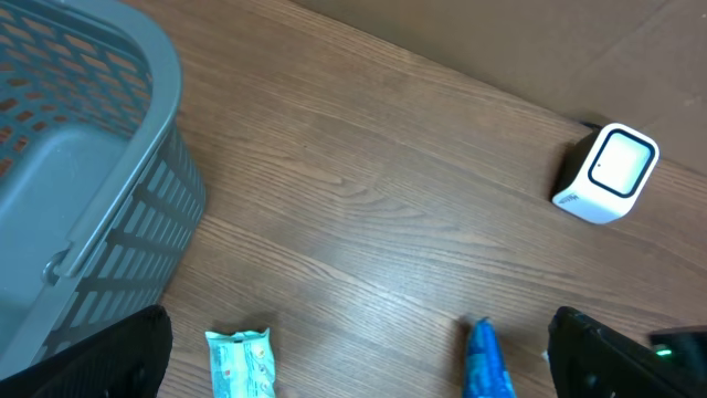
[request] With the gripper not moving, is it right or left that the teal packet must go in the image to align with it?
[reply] Right
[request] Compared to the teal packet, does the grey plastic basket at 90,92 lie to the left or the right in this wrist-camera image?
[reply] Left
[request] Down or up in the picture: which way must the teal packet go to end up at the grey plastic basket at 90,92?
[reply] Up
